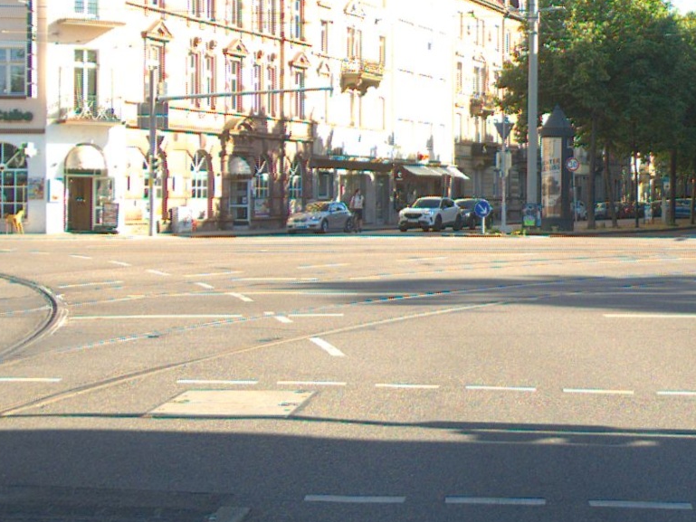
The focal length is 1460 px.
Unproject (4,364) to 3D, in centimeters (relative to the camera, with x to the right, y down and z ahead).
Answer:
(-273, 78, 1230)

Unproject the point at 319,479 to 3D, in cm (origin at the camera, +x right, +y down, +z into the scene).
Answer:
(-13, 106, 758)

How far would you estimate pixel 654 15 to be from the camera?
6802cm

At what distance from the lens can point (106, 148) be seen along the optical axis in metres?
60.0

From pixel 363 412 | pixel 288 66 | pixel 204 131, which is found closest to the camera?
pixel 363 412

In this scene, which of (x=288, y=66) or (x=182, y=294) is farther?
(x=288, y=66)

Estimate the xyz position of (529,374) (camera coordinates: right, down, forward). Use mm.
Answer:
(1419, 851, 11499)

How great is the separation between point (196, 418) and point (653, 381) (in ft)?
12.3

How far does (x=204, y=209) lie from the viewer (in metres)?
67.7

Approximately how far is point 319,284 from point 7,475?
1380cm

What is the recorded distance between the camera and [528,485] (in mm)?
7469

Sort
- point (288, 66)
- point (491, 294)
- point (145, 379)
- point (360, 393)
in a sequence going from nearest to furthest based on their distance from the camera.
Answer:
1. point (360, 393)
2. point (145, 379)
3. point (491, 294)
4. point (288, 66)

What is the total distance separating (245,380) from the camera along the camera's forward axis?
11.0 meters

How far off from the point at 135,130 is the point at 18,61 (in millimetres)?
5232

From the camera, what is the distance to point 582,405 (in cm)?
995

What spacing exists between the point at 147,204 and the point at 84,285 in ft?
135

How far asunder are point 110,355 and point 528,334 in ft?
13.5

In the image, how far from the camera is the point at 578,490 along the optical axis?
720cm

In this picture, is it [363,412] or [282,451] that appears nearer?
[282,451]

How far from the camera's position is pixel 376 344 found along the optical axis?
13.5 m

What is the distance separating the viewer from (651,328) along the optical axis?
15.0 metres

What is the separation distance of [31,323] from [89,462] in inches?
324

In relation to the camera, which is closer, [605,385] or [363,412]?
[363,412]
